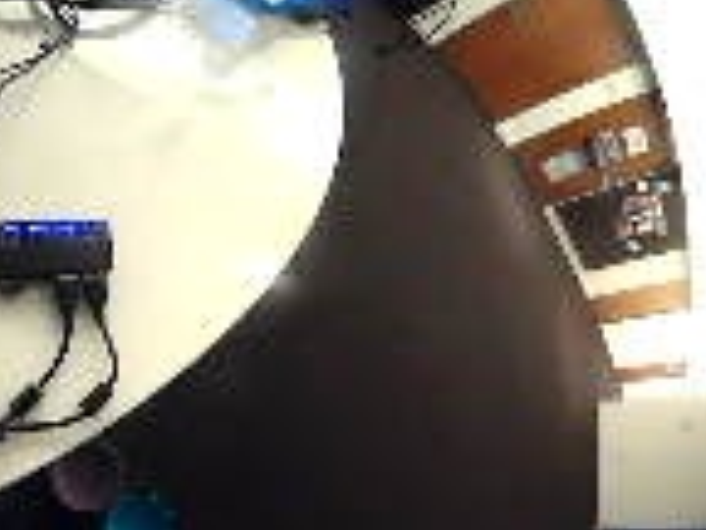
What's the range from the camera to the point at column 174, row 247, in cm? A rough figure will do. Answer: Depth: 30 cm.
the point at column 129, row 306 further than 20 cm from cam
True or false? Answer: true
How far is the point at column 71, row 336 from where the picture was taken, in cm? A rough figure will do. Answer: Approximately 20 cm.
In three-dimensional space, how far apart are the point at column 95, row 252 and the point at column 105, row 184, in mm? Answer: Somewhere around 90 mm.
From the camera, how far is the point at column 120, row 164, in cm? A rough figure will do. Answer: Approximately 30 cm.
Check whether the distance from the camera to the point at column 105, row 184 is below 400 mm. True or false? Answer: true
